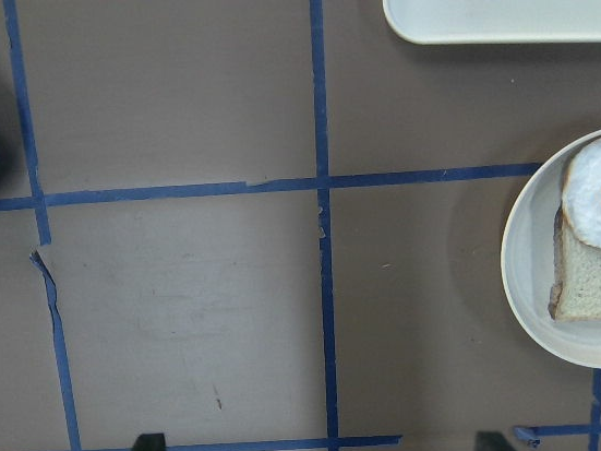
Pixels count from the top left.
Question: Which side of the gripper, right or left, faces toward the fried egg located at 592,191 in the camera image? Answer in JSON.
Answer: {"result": "right"}

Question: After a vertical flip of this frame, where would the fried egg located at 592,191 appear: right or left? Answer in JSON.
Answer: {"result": "right"}

